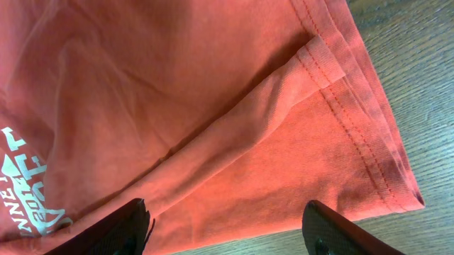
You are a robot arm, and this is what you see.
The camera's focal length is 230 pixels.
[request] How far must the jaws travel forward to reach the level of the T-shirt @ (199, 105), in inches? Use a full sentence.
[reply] Only counting the approach direction, the T-shirt @ (199, 105) is forward of the fingertip plane by 3.7 inches.
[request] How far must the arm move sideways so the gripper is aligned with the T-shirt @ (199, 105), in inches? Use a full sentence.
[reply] Lining my fingers up with the T-shirt @ (199, 105) takes a sideways move of 0.8 inches to the left.
